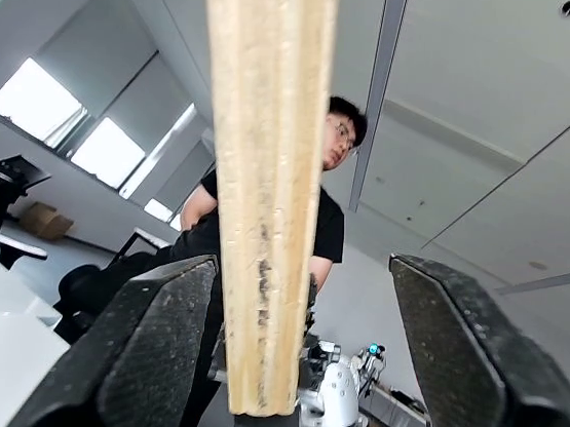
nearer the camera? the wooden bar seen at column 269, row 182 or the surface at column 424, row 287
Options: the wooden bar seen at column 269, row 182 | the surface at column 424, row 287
the surface at column 424, row 287

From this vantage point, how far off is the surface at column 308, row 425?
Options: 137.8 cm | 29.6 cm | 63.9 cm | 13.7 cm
29.6 cm

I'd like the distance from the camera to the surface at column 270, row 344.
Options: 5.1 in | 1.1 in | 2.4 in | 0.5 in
5.1 in

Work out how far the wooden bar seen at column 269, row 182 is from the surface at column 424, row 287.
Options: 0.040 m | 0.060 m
0.060 m

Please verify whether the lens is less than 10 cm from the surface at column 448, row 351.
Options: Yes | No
Yes

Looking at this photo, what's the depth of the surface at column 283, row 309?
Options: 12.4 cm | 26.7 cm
12.4 cm

